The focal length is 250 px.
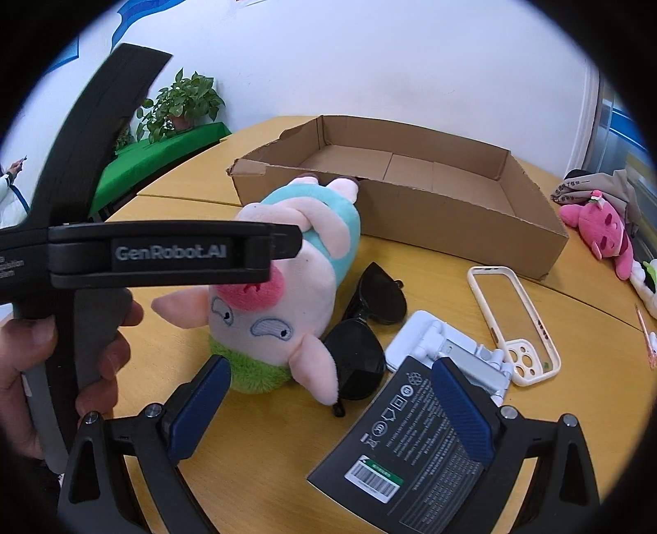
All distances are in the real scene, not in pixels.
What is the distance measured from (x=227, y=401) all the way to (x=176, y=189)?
1.551 ft

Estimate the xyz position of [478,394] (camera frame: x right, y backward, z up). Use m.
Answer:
(0.056, -0.075, -0.041)

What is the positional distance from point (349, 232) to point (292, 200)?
0.042 metres

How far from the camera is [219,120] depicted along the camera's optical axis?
1056 millimetres

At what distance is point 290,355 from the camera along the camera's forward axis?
13.8cm

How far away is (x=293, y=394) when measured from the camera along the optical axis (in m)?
0.177

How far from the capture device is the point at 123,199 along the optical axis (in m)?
0.746

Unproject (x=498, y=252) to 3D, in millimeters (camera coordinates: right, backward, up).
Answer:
(195, -242, 36)

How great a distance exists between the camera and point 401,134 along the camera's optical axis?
0.462 meters

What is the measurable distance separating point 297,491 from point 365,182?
0.855 feet

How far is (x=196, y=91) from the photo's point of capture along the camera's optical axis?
805 millimetres

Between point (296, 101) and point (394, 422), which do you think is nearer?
point (394, 422)

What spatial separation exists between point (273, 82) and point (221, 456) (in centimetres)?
125.0

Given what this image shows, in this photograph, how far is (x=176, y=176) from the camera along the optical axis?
0.502 meters

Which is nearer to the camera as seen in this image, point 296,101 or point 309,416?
point 309,416

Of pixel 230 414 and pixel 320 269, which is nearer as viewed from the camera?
pixel 320 269

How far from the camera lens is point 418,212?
238mm

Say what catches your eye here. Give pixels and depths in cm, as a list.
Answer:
- cream phone case [513, 325]: 20.9 cm
- dark printed packet [411, 444]: 11.5 cm
- box [452, 214]: 22.3 cm
- white folding stand [444, 349]: 17.6 cm
- pig [288, 288]: 12.9 cm
